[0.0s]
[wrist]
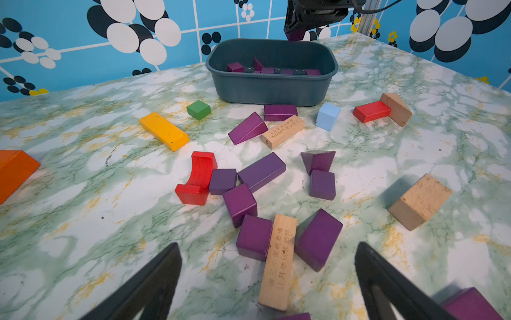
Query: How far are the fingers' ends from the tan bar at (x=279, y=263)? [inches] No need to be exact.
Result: Around 4 inches to the tan bar at (x=279, y=263).
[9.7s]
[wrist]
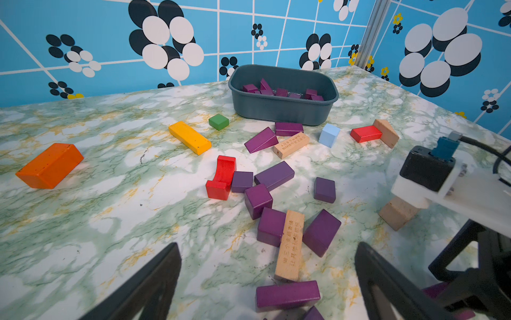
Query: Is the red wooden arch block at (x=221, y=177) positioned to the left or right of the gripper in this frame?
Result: left
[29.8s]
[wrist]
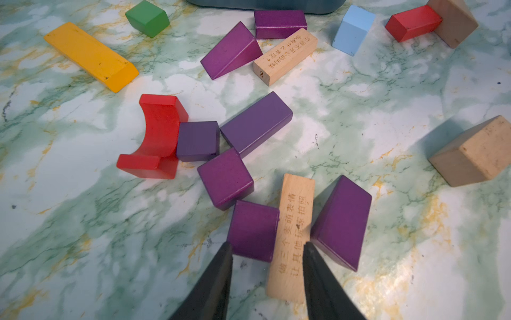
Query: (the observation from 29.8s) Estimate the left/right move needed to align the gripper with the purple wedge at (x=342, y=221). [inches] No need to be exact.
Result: It's 2 inches to the right.
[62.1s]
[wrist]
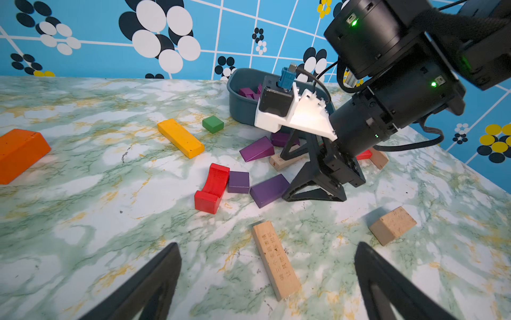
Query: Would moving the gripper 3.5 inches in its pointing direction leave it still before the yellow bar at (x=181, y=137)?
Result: yes
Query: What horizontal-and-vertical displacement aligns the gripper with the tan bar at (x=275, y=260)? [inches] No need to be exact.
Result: Move the gripper 1 inch to the right and 4 inches down.
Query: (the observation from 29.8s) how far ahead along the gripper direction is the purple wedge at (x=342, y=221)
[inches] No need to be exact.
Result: About 1 inch.
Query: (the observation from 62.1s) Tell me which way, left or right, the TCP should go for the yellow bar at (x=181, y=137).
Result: Left.
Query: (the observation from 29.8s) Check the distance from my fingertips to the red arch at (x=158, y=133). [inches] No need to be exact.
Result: approx 5 inches
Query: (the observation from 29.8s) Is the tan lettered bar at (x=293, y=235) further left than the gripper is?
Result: no
